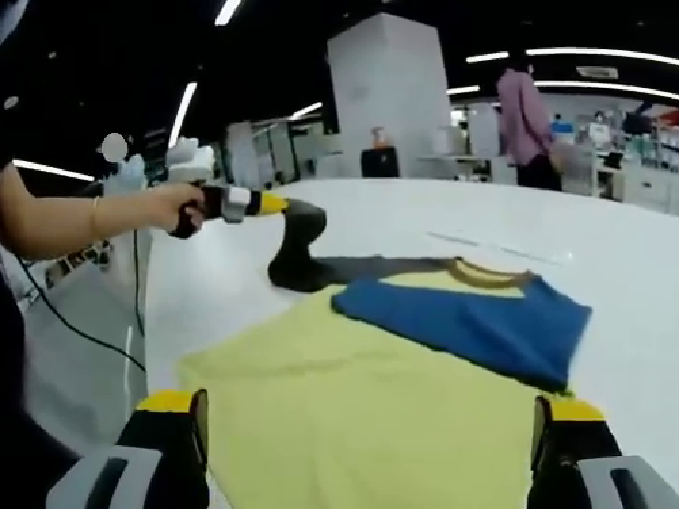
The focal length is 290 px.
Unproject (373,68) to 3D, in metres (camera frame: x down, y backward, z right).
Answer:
(-2.091, -2.714, 0.332)

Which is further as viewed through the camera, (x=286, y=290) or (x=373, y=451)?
(x=286, y=290)

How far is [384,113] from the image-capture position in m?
2.829

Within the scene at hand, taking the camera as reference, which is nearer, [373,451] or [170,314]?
[373,451]

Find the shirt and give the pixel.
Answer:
(389,389)

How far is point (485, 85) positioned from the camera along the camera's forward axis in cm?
464.3

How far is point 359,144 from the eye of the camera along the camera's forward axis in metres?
3.281

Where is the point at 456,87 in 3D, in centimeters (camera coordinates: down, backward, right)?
(-351.3, -487.6, 233.0)

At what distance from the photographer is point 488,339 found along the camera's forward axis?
0.252 m

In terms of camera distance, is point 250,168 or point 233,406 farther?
point 250,168

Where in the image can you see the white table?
(674,267)

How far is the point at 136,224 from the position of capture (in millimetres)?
294

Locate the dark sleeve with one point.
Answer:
(321, 270)

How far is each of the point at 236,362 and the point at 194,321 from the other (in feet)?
0.510

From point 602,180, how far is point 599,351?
7.167 ft

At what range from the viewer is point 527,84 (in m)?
1.278

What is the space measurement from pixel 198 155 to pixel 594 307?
0.560m

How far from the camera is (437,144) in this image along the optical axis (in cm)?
258.0

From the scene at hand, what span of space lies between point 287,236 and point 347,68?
3403 millimetres

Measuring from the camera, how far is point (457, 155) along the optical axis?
2.472 m
